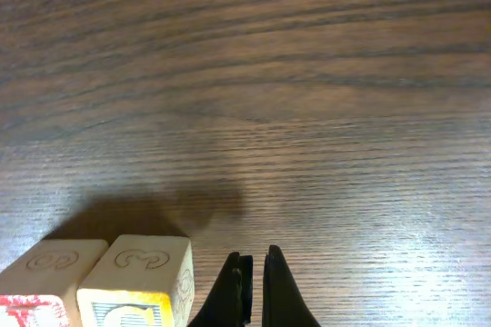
Is the pale block at 26,299 higher or lower than the gripper's aim point in the wrist camera, and by what distance, in m?
Answer: Down 0.006 m
Would the gripper have to move left or right to meet the pale block at 26,299?
Answer: Left
Depth reading at the pale block at 26,299, in m?
Answer: 0.091 m
